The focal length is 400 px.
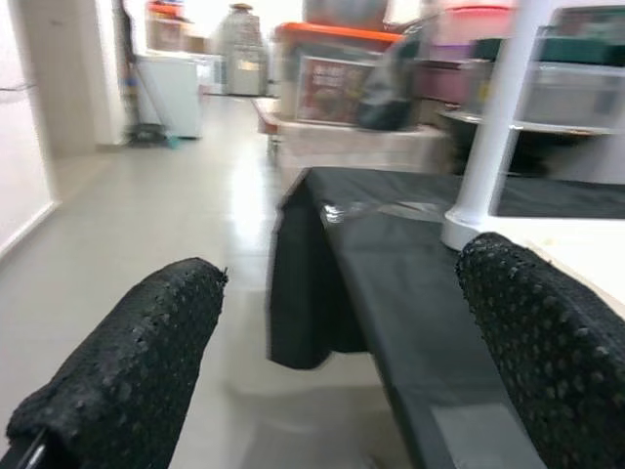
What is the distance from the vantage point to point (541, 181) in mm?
792

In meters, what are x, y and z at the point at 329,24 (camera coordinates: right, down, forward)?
(0.041, -0.602, 1.138)

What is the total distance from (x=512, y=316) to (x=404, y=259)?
0.363 metres

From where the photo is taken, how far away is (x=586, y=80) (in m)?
0.898

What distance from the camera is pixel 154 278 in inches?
3.20

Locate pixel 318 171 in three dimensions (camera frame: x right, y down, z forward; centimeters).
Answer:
(0.7, -11.5, 72.4)

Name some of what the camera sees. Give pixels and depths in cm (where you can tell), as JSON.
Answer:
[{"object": "orange lid", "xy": [337, 31], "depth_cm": 109.3}, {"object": "white appliance", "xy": [170, 89]}, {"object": "black mat", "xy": [392, 254], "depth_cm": 44.4}]

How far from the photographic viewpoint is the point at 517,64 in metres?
0.396

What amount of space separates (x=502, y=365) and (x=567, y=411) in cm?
1.9

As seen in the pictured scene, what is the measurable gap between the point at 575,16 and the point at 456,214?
0.927 meters

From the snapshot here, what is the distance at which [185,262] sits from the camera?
92 mm

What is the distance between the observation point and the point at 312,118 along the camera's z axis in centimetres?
117.3

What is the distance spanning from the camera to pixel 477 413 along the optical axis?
9.97 inches

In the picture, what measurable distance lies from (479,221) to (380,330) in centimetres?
21.1

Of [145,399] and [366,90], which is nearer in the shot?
[145,399]

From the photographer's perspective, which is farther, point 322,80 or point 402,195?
point 322,80

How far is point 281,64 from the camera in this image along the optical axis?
112.9cm

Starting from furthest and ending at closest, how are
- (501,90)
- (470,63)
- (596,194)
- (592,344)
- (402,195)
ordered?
(470,63), (596,194), (402,195), (501,90), (592,344)
